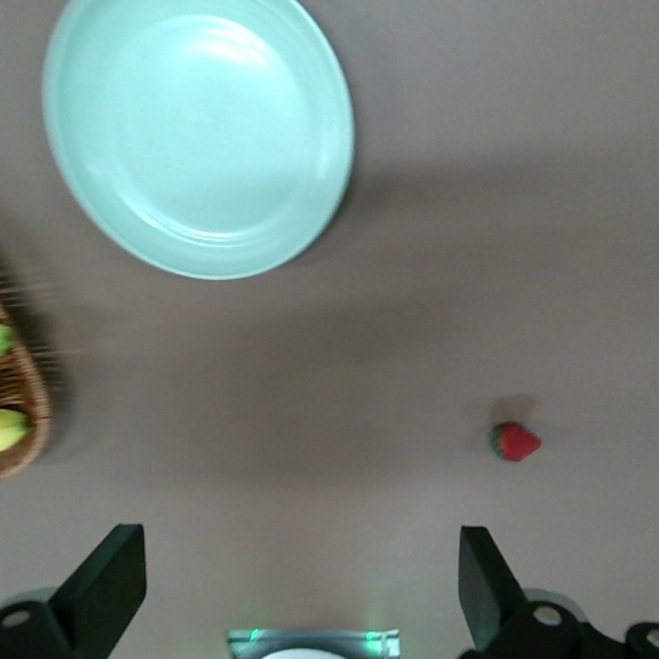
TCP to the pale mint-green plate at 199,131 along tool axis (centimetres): 20.9
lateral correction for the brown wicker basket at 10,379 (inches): left 10.7
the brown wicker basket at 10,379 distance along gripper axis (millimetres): 290
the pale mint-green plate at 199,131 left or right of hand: left
